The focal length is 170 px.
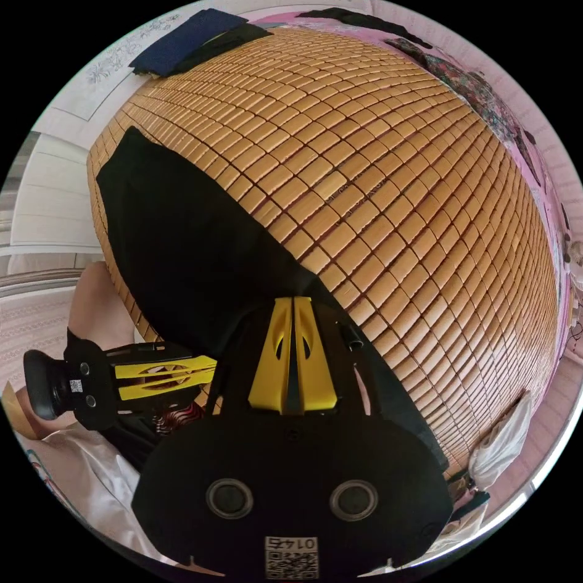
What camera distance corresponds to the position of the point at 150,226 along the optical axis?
18.6cm

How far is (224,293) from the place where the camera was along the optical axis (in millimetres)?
181

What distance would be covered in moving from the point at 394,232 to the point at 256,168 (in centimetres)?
17.0

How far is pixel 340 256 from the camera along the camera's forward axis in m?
0.170

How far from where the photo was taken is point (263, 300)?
17.6cm

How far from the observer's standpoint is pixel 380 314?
0.171m

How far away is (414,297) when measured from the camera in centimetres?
16.6

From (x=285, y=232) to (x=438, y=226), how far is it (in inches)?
7.30

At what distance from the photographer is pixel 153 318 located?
197 mm

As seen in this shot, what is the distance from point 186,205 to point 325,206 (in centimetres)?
16.9

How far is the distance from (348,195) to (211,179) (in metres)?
0.162

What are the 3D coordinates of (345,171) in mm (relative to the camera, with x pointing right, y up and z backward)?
(59, 134, -162)

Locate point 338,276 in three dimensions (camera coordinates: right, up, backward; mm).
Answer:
(48, 16, -171)

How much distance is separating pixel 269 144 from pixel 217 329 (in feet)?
0.755

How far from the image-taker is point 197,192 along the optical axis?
0.577 feet

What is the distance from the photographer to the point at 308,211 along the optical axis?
6.65 inches

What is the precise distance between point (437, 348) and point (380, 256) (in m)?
0.142

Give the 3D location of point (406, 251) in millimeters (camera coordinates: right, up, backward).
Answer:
(127, 45, -164)
